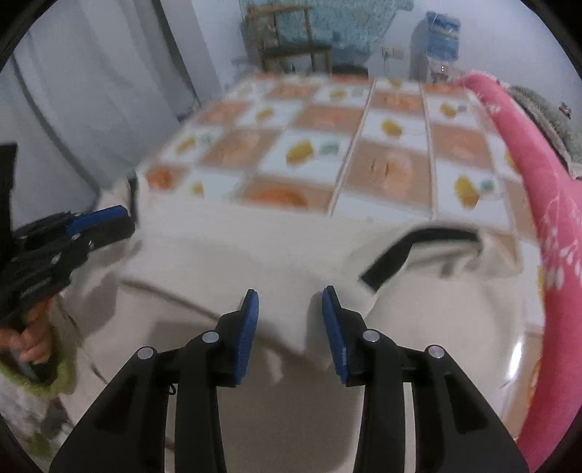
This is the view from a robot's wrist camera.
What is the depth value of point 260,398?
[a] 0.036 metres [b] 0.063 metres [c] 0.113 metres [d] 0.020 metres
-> [c]
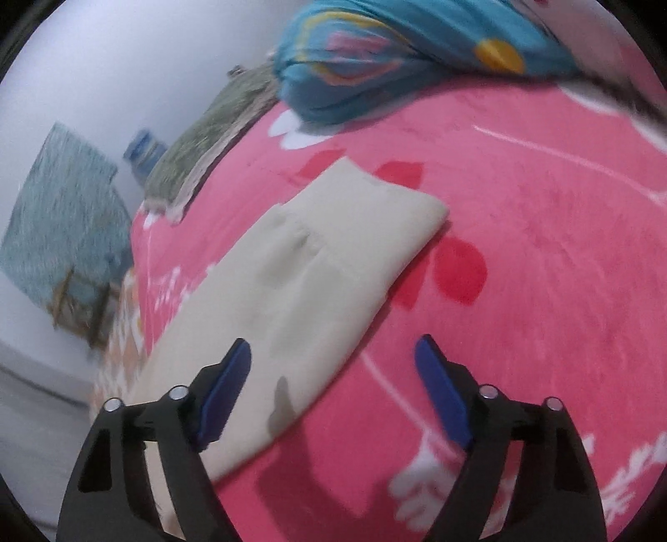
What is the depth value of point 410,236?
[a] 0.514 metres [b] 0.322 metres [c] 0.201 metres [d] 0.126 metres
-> [d]
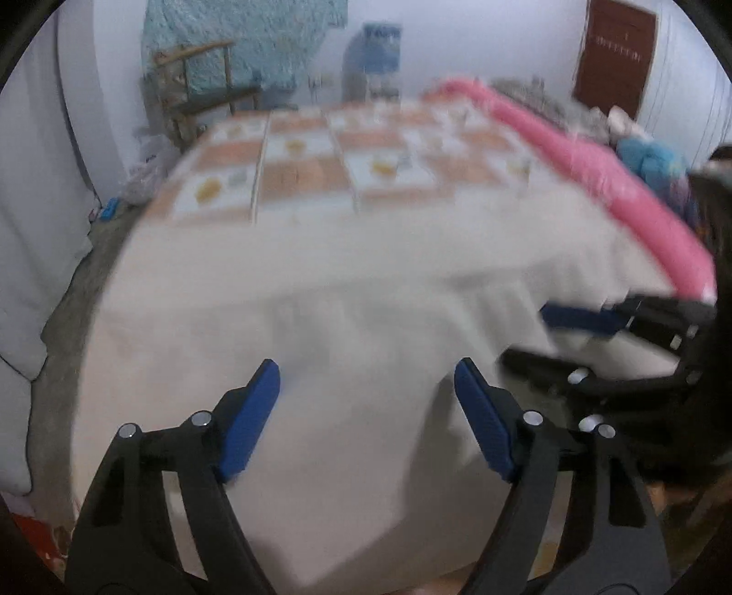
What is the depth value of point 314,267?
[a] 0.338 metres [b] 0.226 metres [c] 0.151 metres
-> [c]
